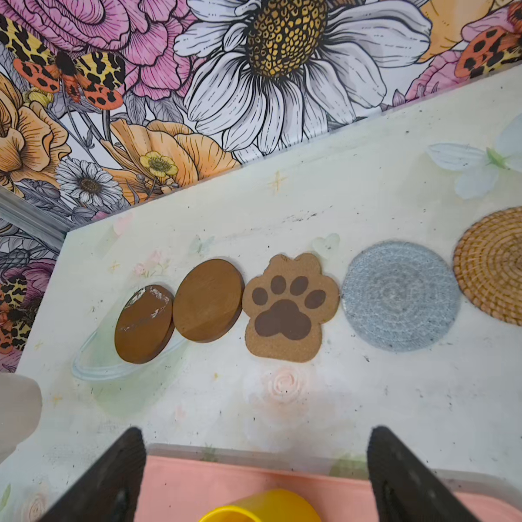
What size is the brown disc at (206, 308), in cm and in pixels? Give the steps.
Real size: about 10.7 cm
Edges: (202, 342), (214, 259)
Apparent size = sqrt((214 - 202)^2 + (342 - 259)^2) = 84 px
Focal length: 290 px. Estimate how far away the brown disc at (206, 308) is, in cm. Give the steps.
Depth = focal length * real size / apparent size = 290 * 10.7 / 84 = 36.9 cm
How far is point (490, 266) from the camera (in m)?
0.261
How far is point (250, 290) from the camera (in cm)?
36.7
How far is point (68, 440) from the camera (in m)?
0.416
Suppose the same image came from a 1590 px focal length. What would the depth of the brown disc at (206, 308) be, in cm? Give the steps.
Depth = focal length * real size / apparent size = 1590 * 10.7 / 84 = 202.5 cm
